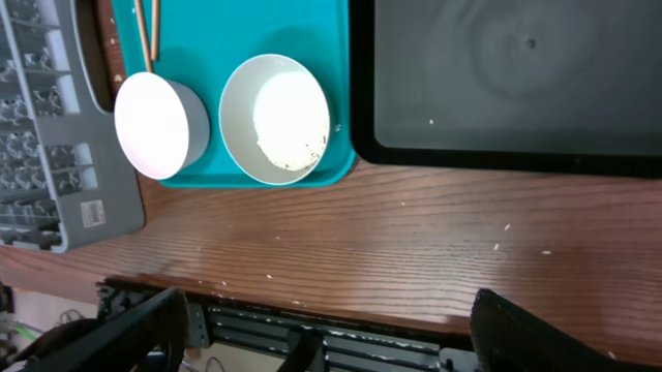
> Should the shallow tray at <217, 32> be moved right or left so that it lands in the horizontal middle of the photo?
(A) right (B) left
(A) right
> Looking from the shallow tray at <217, 32> in the image, is the black tray at <610, 150> up or down?
(A) down (B) up
(A) down
> Going by the photo, to move the black tray at <610, 150> to where the shallow tray at <217, 32> is, would you go right or left?
(A) left (B) right
(A) left
> moving the gripper 9 cm forward: do the fingertips end up past the black tray at <610, 150>?
(A) Yes (B) No
(B) No
> Does the black tray at <610, 150> lie closer to the camera than the shallow tray at <217, 32>, or farther from it?
(A) closer (B) farther
(A) closer
